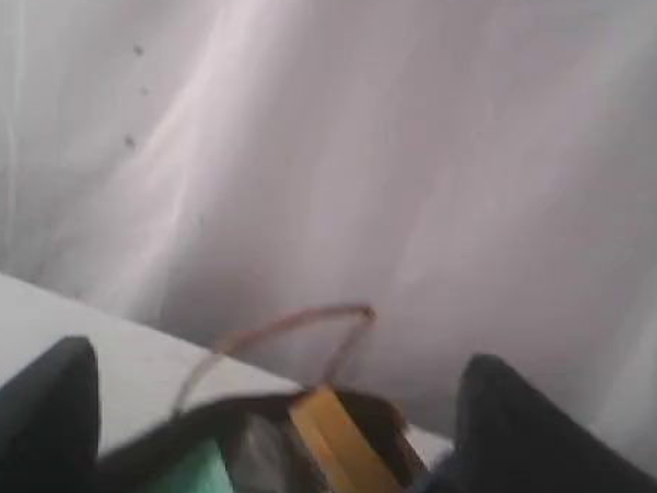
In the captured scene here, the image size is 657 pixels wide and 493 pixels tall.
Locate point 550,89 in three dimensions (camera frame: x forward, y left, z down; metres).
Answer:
(0.673, -0.200, -0.141)

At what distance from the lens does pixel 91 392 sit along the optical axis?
0.11m

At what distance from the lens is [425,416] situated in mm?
829

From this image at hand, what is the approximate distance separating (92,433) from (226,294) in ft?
2.48

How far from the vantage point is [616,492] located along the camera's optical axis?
0.08 meters

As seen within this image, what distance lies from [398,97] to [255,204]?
20.0 cm

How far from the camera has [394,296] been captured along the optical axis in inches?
31.34

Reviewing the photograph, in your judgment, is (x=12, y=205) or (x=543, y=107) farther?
(x=12, y=205)

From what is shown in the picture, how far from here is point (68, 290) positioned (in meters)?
0.95

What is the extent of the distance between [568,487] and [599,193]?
0.66 meters

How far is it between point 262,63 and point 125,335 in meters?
0.31

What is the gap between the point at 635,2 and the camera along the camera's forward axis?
62.8cm

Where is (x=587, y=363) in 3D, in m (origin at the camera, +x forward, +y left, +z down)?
(0.768, -0.259, 0.117)

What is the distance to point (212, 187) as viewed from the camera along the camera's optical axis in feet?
2.66

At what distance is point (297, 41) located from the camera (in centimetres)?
70.5

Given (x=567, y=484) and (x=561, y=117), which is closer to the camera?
(x=567, y=484)

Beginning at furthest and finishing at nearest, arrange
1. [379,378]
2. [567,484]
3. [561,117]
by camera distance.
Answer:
[379,378] > [561,117] > [567,484]

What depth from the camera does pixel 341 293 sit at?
814 mm

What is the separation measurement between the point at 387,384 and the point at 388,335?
5.8 cm

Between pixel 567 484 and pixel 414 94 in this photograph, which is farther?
pixel 414 94

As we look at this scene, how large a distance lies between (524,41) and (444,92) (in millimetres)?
83

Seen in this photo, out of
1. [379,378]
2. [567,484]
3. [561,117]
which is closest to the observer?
[567,484]

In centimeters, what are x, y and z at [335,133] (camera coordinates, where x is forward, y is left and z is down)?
(74.1, -0.8, -11.3)
